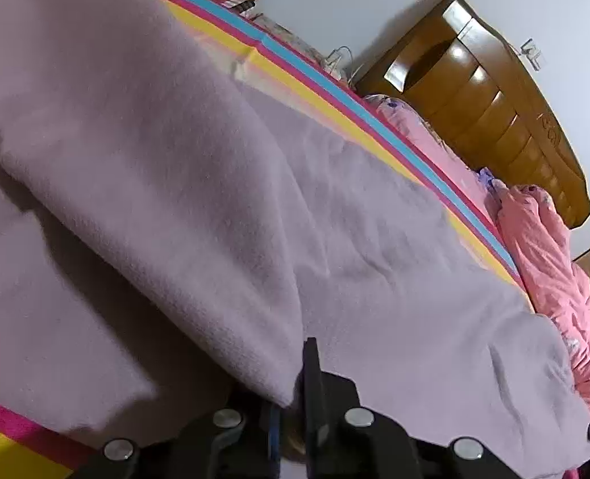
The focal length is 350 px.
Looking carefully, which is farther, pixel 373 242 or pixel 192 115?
pixel 373 242

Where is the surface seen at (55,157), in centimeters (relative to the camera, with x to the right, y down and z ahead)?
(-8.3, -3.0, 10.0)

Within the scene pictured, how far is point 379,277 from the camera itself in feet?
0.669

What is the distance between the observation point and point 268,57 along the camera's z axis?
0.350 m

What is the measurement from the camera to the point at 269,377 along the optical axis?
3.49 inches

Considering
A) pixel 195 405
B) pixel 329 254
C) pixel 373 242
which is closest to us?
pixel 195 405

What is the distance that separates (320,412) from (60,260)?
88 millimetres

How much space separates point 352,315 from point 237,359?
0.091 meters

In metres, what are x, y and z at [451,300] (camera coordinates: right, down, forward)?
(0.122, 0.047, 0.254)

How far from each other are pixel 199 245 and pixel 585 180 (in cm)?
260.3

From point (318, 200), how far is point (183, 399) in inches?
5.51

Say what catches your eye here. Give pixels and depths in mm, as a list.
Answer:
- bunched pink quilt [553,255]: 1051 mm
- wooden headboard [485,96]: 1382 mm

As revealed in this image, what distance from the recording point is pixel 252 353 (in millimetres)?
90

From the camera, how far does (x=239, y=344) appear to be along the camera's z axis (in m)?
0.090

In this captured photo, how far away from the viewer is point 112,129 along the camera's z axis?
10.9cm

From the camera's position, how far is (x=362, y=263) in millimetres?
201

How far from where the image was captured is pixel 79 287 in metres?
0.091

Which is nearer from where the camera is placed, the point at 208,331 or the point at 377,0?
the point at 208,331
